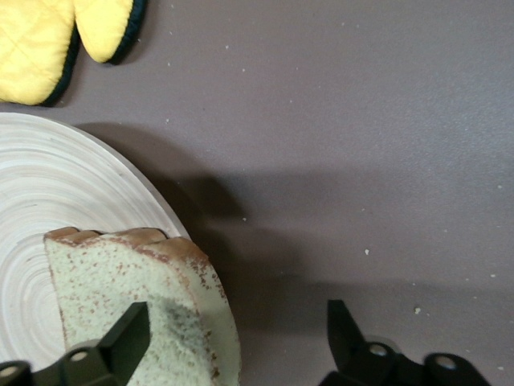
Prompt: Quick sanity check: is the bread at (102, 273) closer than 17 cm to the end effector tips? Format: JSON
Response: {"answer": true}

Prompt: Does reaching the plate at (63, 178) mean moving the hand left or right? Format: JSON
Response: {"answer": "left"}

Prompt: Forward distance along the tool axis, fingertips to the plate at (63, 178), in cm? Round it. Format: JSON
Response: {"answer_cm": 6}

